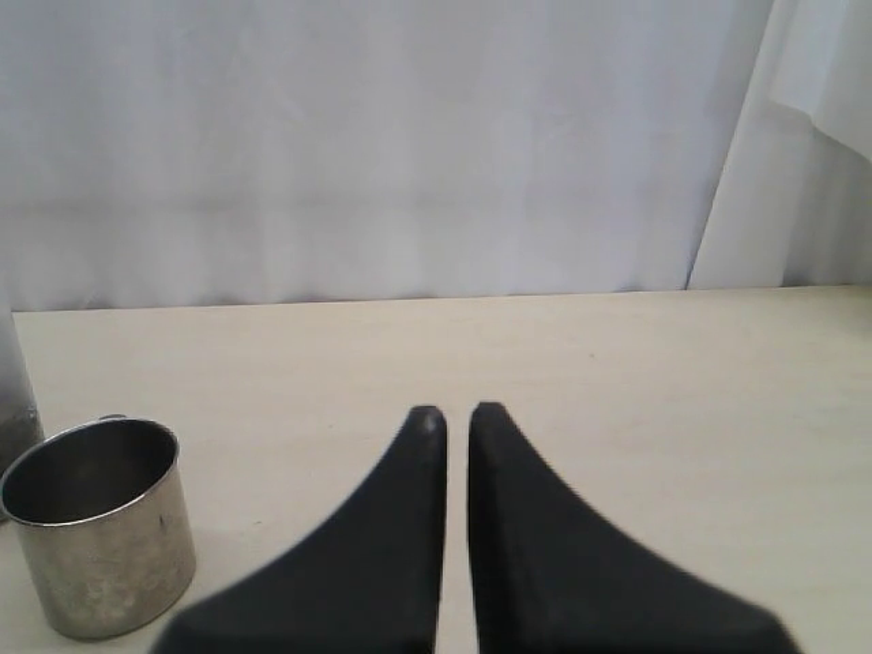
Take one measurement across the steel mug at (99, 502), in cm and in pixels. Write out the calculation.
True size: about 10.9 cm
Edge pixels: (69, 431), (150, 620)
Size in pixels = sqrt((150 - 69)^2 + (620 - 431)^2) = 206 px
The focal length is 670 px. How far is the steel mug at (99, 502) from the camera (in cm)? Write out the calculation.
Distance from the camera = focal length * true size / size in pixels = 670 * 10.9 / 206 = 35.5 cm
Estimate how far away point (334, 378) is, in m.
0.57
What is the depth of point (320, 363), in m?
0.59
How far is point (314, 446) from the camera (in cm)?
48.3
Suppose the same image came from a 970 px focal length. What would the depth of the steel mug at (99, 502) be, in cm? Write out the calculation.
Distance from the camera = focal length * true size / size in pixels = 970 * 10.9 / 206 = 51.3 cm
